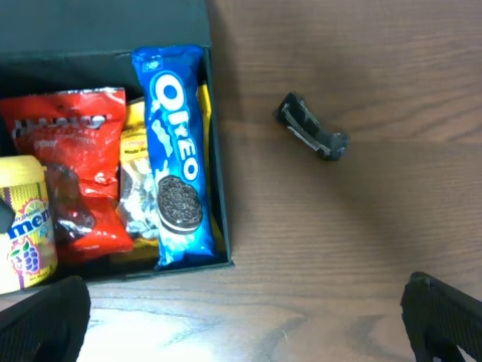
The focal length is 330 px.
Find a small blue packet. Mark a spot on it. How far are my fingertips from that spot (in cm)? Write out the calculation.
Where the fingertips would meet: pixel (242, 299), depth ≈ 9.5 cm
Small blue packet: pixel (167, 65), depth ≈ 25.6 cm
Ahead = object depth - fingertip depth = 25.6 - 9.5 = 16.1 cm
Right of the fingertips ≈ -5.9 cm
Down from the fingertips ≈ -12.4 cm
Distance = sqrt(ahead^2 + right^2 + down^2) = sqrt(16.1^2 + (-5.9)^2 + (-12.4)^2) = 21.2 cm
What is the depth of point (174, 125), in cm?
25.0
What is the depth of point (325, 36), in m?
0.38
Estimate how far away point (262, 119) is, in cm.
35.1
